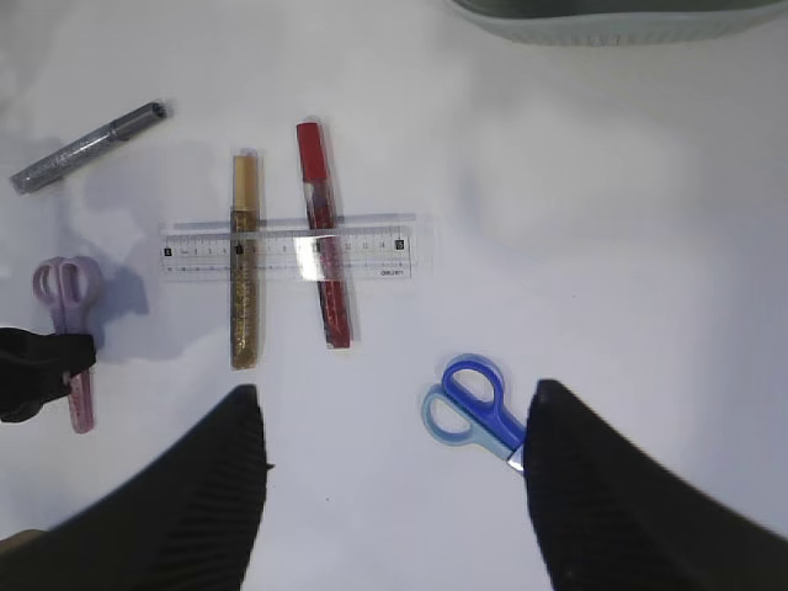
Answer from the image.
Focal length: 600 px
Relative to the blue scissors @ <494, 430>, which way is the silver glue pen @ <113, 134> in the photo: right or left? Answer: left
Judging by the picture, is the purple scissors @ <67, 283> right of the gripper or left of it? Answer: left
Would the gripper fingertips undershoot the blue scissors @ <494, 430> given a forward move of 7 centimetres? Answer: Yep.
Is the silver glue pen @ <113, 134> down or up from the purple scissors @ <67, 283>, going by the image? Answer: up
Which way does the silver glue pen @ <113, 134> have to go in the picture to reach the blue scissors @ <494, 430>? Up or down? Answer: down
